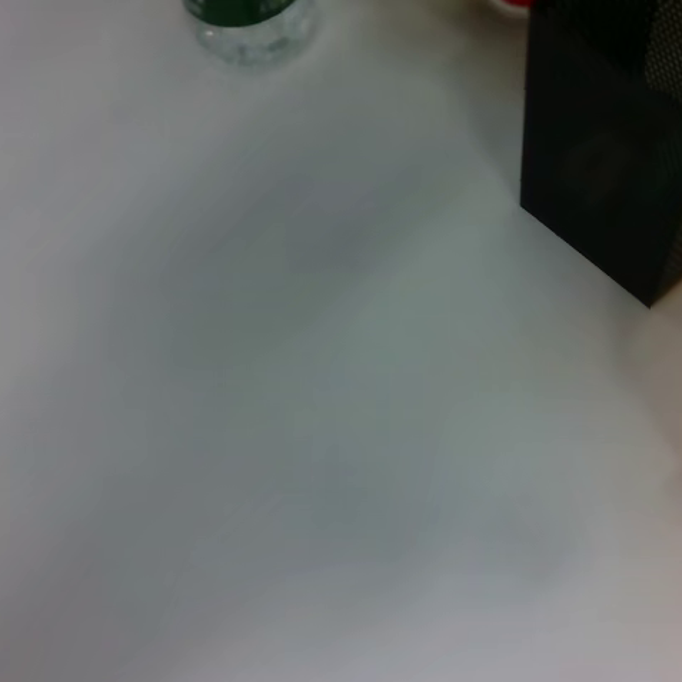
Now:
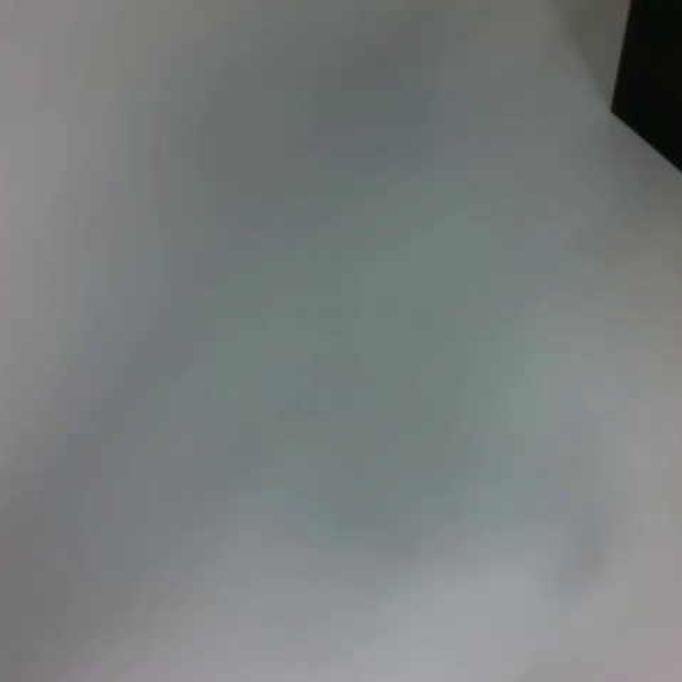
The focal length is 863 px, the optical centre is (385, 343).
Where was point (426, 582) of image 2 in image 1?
[366, 621]
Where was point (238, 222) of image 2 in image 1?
[197, 306]
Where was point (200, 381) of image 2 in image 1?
[161, 446]
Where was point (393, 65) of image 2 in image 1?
[334, 171]
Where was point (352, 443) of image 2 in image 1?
[298, 497]
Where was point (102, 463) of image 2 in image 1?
[68, 525]
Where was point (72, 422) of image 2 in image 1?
[41, 488]
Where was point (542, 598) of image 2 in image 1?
[471, 630]
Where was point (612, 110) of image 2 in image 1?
[521, 204]
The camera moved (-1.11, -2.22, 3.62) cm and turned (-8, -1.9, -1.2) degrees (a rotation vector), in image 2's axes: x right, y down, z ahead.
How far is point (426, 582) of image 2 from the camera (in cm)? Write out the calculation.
Match in image 1: (366, 621)
Lens distortion: small
Without the rotation = (366, 621) rotated by (8, 1.9, 1.2) degrees = (390, 493)
Shift in y = 493 - 582 = -89 px
Pixels from centre = 493 - 343 = 150 px
Depth = (focal length * move down - pixels from centre * move ahead) / shift = (863 * (-2.22) - 150 * 3.62) / (-89) = (-1915.86 - 543) / (-89) = -2458.86 / (-89) = 27.6 cm
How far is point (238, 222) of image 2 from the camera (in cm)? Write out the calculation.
Match in image 1: (197, 306)
Lens distortion: small
Without the rotation = (197, 306) rotated by (8, 1.9, 1.2) degrees = (226, 181)
Shift in y = 181 - 222 = -41 px
Pixels from centre = 181 - 343 = -162 px
Depth = (focal length * move down - pixels from centre * move ahead) / shift = (863 * (-2.22) - (-162) * 3.62) / (-41) = (-1915.86 - (-586.44)) / (-41) = -1329.42 / (-41) = 32.4 cm
